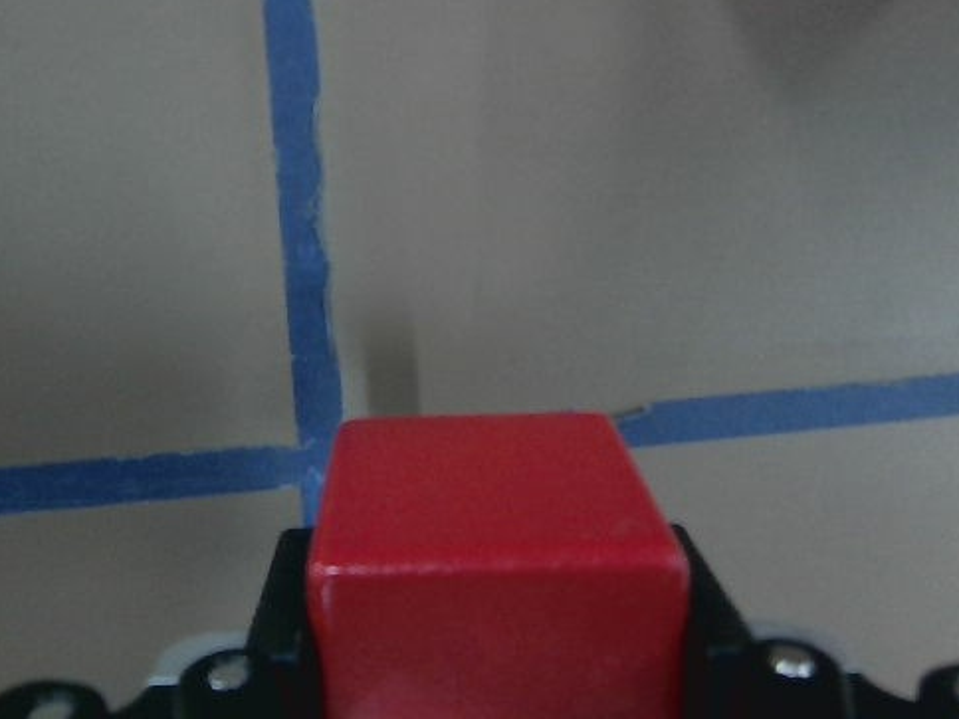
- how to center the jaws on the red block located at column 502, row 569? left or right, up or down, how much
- Right by 0.0 in; up by 0.7 in.
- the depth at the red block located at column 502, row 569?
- 5.0 in.
